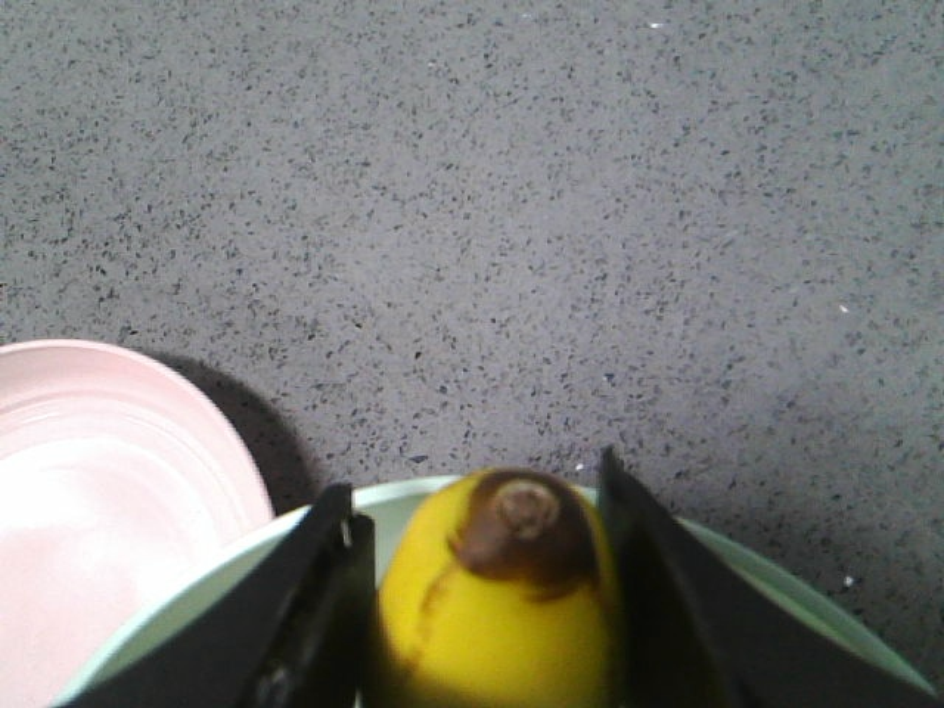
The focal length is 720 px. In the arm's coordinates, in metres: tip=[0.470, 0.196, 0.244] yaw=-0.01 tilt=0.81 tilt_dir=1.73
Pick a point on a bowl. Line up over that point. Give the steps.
Bowl: pixel (112, 657)
Going straight down, the gripper lands at: (486, 536)
Gap right in the image ≈ -0.079 m
Gap up in the image ≈ -0.016 m
Image right, in the arm's axes = (cos(yaw), sin(yaw)) = (cos(-0.01), sin(-0.01)) = (1.000, -0.010)
Image up, in the arm's axes = (-sin(yaw), cos(yaw)) = (0.010, 1.000)
Move = gap right × image right + gap up × image up = -0.079 × (1.000, -0.010) + (-0.016) × (0.010, 1.000) = (-0.079, -0.015) m
Target = tip + move = (0.470, 0.196) + (-0.079, -0.015) = (0.391, 0.181) m
Distance to move = √((-0.079)² + (-0.015)²) = 0.080 m
Lined up before moving (within 0.02 m)? 0.080 ≥ 0.02, so no
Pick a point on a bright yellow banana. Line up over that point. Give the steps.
Bright yellow banana: pixel (499, 596)
Going straight down, the gripper lands at: (486, 536)
Gap right in the image ≈ 0.007 m
Gap up in the image ≈ -0.013 m
Image right, in the arm's axes = (cos(yaw), sin(yaw)) = (cos(-0.01), sin(-0.01)) = (1.000, -0.010)
Image up, in the arm's axes = (-sin(yaw), cos(yaw)) = (0.010, 1.000)
Move = gap right × image right + gap up × image up = 0.007 × (1.000, -0.010) + (-0.013) × (0.010, 1.000) = (0.007, -0.013) m
Target = tip + move = (0.470, 0.196) + (0.007, -0.013) = (0.477, 0.183) m
Distance to move = √(0.007² + (-0.013)²) = 0.015 m
Lined up before moving (within 0.02 m)? 0.015 < 0.02, so yes
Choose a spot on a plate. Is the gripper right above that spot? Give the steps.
Plate: pixel (129, 480)
Going straight down, the gripper lands at: (486, 536)
Gap right in the image ≈ -0.145 m
Gap up in the image ≈ 0.044 m
Image right, in the arm's axes = (cos(yaw), sin(yaw)) = (cos(-0.01), sin(-0.01)) = (1.000, -0.010)
Image up, in the arm's axes = (-sin(yaw), cos(yaw)) = (0.010, 1.000)
Move = gap right × image right + gap up × image up = -0.145 × (1.000, -0.010) + 0.044 × (0.010, 1.000) = (-0.145, 0.045) m
Target = tip + move = (0.470, 0.196) + (-0.145, 0.045) = (0.325, 0.241) m
Distance to move = √((-0.145)² + 0.045²) = 0.152 m
Lined up (within 0.02 m)? 0.152 ≥ 0.02, so no
